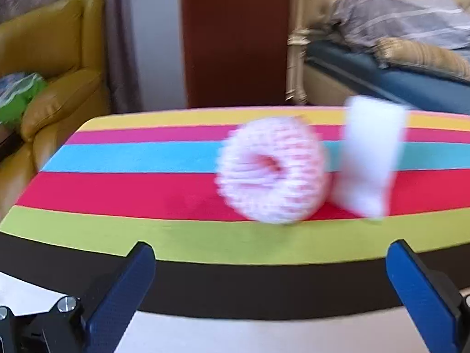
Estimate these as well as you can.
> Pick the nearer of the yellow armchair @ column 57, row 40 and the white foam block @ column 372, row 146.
white foam block
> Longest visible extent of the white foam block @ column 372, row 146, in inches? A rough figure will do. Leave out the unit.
4
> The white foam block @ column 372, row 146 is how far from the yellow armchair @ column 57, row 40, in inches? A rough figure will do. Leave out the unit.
61
